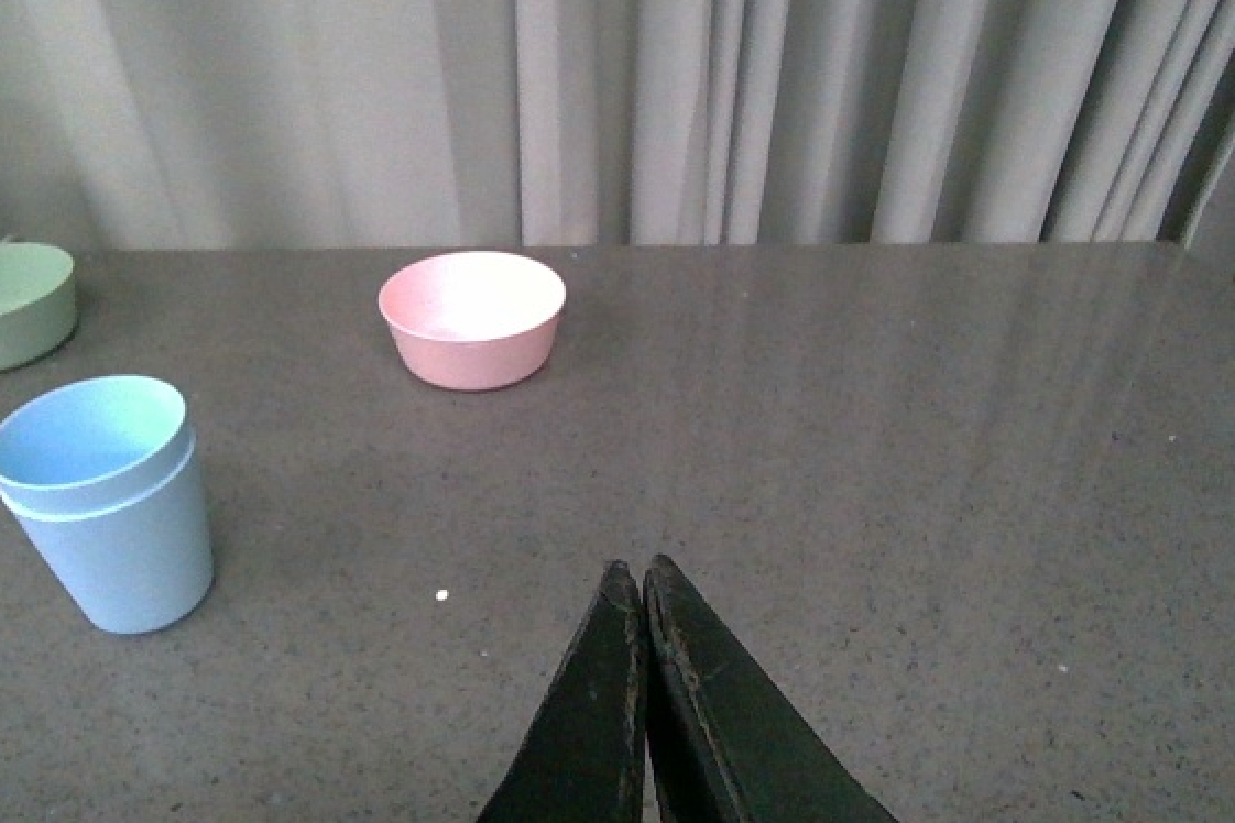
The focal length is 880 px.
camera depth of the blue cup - 13.6 in
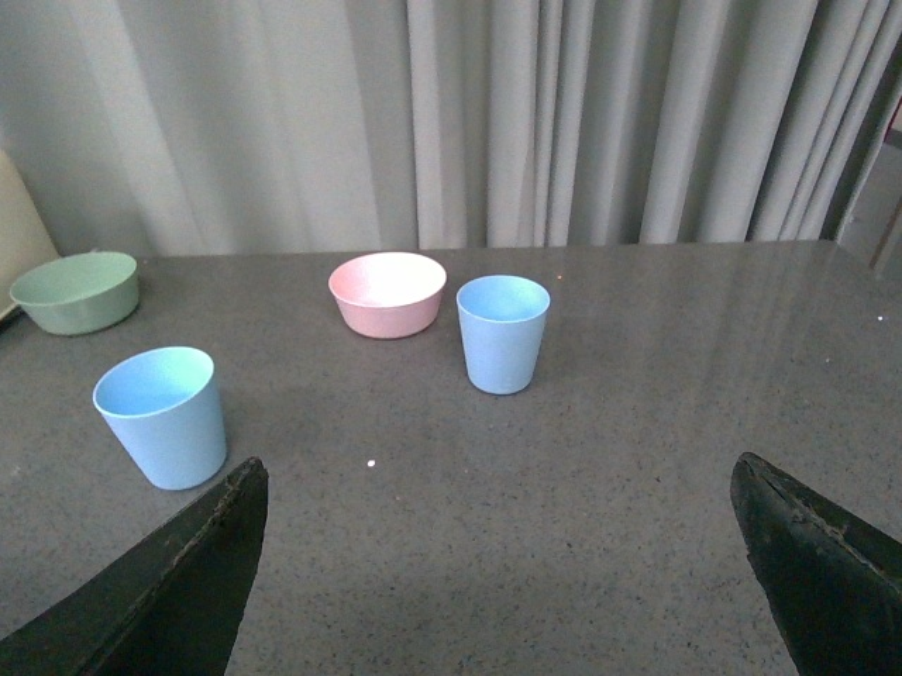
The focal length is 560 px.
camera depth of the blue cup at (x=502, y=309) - 20.0 in
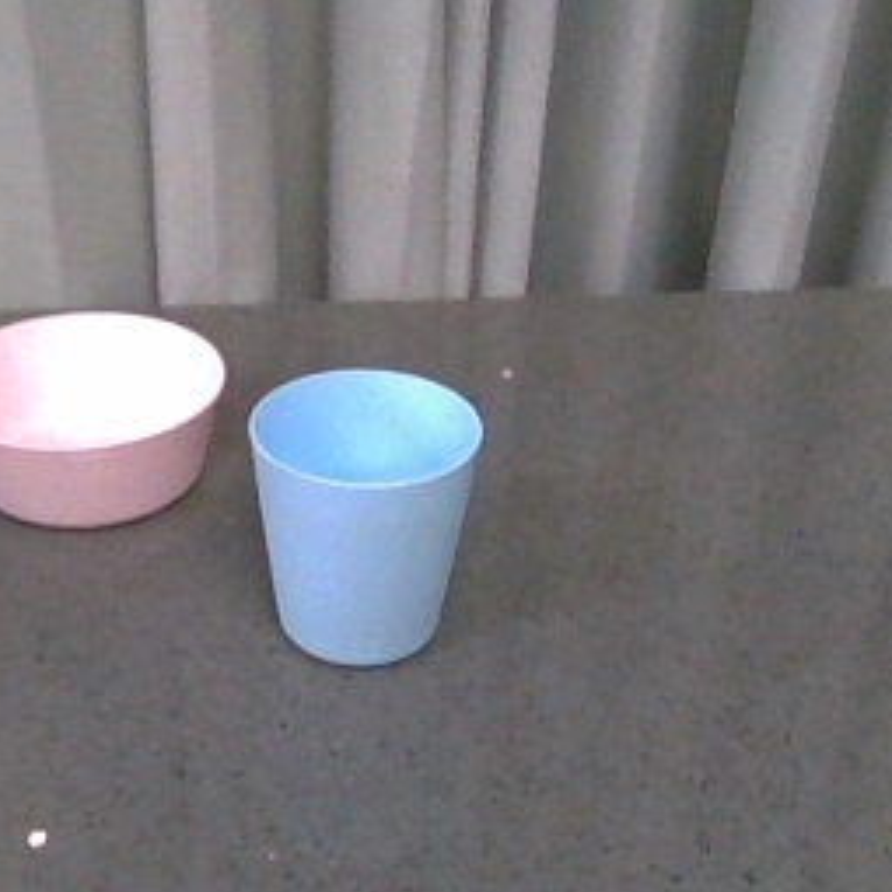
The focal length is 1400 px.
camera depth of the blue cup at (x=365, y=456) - 20.0 in
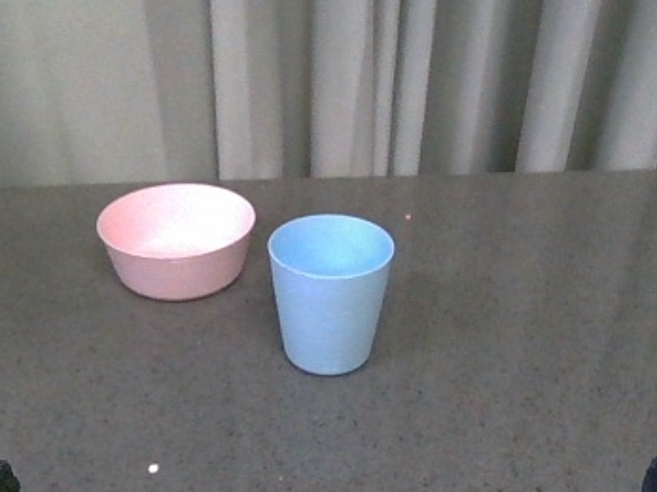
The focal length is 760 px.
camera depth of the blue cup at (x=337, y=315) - 17.9 in
